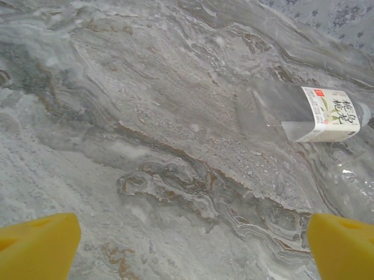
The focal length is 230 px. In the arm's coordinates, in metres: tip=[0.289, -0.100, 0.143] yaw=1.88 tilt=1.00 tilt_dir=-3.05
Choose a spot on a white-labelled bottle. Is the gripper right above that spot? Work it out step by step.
White-labelled bottle: pixel (319, 113)
Going straight down, the gripper lands at: (145, 248)
Gap right in the image ≈ 0.184 m
Gap up in the image ≈ 0.148 m
Image right, in the arm's axes = (cos(yaw), sin(yaw)) = (cos(1.88), sin(1.88)) = (-0.304, 0.953)
Image up, in the arm's axes = (-sin(yaw), cos(yaw)) = (-0.953, -0.304)
Move = gap right × image right + gap up × image up = 0.184 × (-0.304, 0.953) + 0.148 × (-0.953, -0.304) = (-0.197, 0.130) m
Target = tip + move = (0.289, -0.100) + (-0.197, 0.130) = (0.092, 0.030) m
Distance to move = √((-0.197)² + 0.130²) = 0.236 m
Lined up (within 0.02 m)? 0.236 ≥ 0.02, so no
